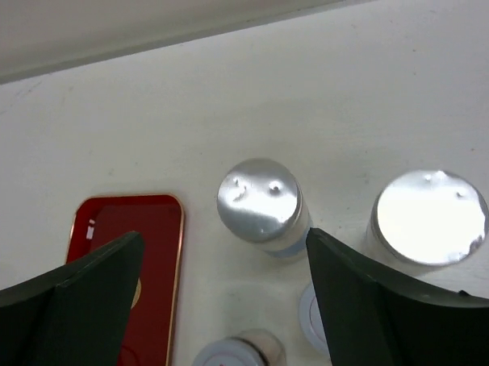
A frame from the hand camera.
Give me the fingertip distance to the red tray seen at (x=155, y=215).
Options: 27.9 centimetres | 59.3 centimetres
27.9 centimetres
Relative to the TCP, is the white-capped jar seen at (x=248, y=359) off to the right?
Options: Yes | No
Yes
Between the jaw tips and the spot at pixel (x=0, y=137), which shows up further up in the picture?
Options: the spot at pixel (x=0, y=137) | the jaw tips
the spot at pixel (x=0, y=137)
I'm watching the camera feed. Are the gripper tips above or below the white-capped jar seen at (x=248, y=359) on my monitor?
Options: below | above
above
